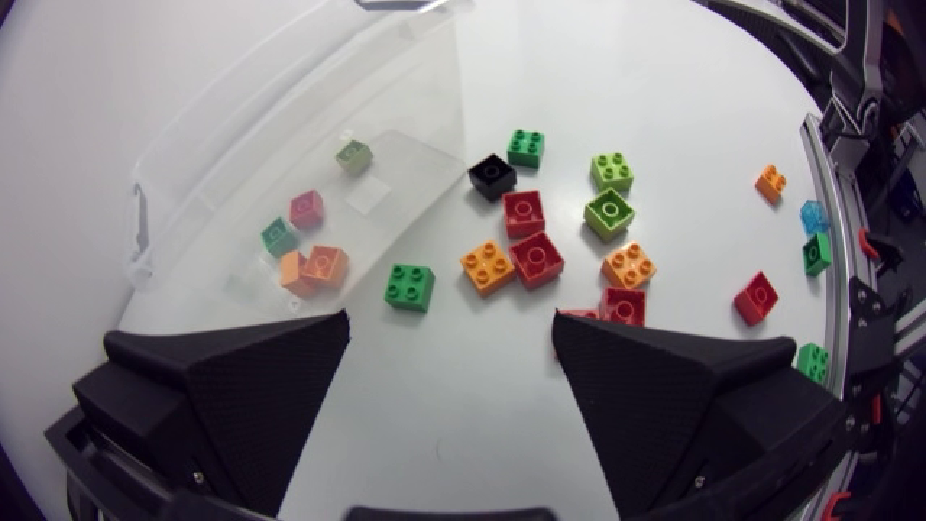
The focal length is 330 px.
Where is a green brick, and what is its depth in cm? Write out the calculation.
Location: (408, 284)
Opposite edges: (386, 282), (432, 291)
Size in pixels = √((432 − 386)² + (291 − 282)²) = 47 px
True size ≈ 3.7 cm
Distance = focal length × true size / size in pixels = 330 × 3.7 / 47 = 26.0 cm
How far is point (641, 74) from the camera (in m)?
0.36
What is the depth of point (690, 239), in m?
0.23
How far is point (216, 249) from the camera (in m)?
0.15
